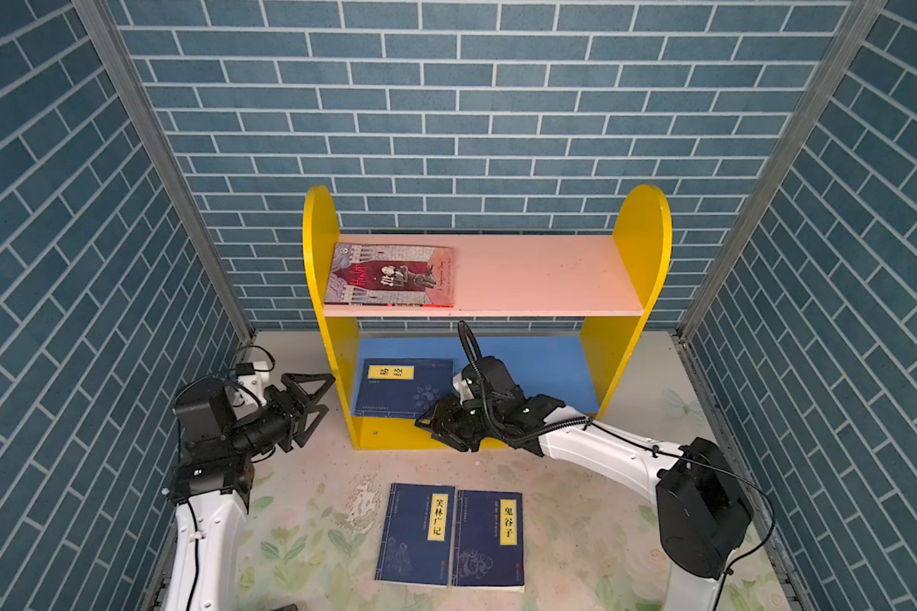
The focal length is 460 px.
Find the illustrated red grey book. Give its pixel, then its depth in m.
(394, 276), 0.741 m
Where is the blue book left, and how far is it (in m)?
(416, 533), 0.872 m
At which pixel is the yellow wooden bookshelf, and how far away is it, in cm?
(391, 308), 70.1 cm
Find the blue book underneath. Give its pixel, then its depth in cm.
(488, 554), 85.6 cm
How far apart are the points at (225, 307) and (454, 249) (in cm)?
70.5
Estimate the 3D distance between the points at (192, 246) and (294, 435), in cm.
62.6
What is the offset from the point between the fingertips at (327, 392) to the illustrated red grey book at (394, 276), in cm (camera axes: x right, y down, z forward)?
11.1, -18.7, -1.6
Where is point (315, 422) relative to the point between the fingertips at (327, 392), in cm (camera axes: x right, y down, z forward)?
-2.0, 5.0, 0.2
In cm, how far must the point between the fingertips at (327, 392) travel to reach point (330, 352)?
6.6
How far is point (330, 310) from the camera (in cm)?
70.1
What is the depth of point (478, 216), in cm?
101.8
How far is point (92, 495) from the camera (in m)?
0.730
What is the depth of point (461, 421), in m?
0.771
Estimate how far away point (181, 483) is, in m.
0.543
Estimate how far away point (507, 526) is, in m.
0.889
